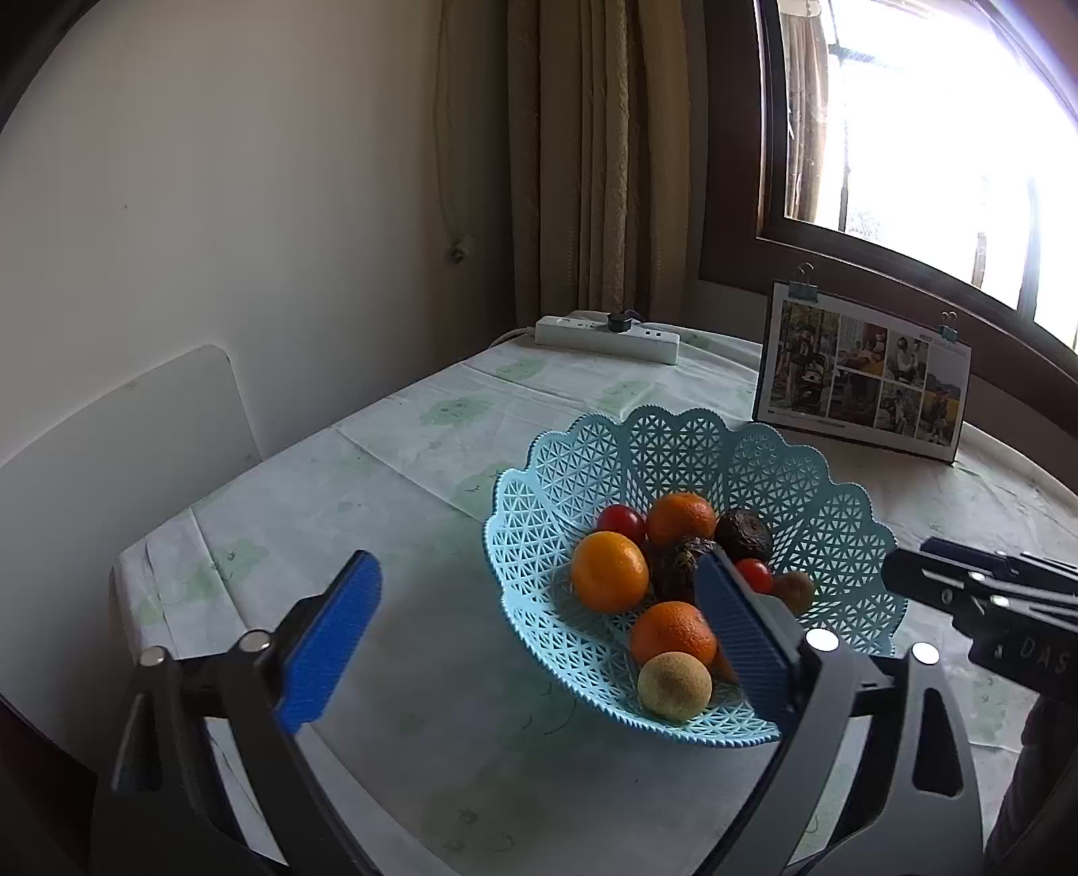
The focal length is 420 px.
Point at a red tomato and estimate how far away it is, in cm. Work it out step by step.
Position in the image: (619, 518)
Opposite edges: (600, 513), (645, 529)
Span in the image = √((645 − 600)² + (529 − 513)²) = 48 px
Actual span ≈ 2.7 cm
Distance = focal length × actual span ÷ span in the image = 420 × 2.7 ÷ 48 = 23.6 cm
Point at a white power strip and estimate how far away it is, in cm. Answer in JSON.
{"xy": [649, 345], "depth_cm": 48.8}
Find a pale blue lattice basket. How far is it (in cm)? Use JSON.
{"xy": [600, 463], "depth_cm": 25.8}
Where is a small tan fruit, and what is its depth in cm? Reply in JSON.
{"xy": [675, 682], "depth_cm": 12.1}
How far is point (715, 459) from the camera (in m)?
0.261
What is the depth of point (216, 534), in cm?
22.7
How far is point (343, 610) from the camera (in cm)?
8.3
